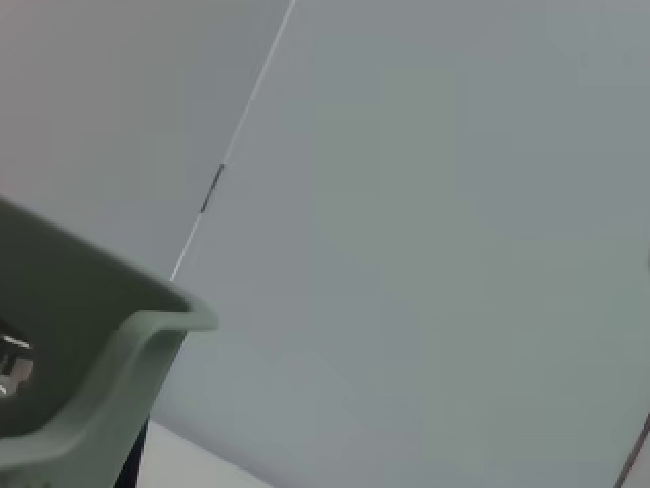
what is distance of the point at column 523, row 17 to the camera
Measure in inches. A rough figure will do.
approx. 37 inches
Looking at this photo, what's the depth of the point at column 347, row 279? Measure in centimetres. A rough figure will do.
approx. 97 centimetres
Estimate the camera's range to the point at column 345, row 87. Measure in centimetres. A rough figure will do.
approx. 99 centimetres
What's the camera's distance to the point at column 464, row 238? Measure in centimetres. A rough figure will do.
approx. 95 centimetres
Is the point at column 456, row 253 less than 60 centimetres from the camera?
no
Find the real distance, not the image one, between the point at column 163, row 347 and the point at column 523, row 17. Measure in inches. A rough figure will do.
approx. 26 inches
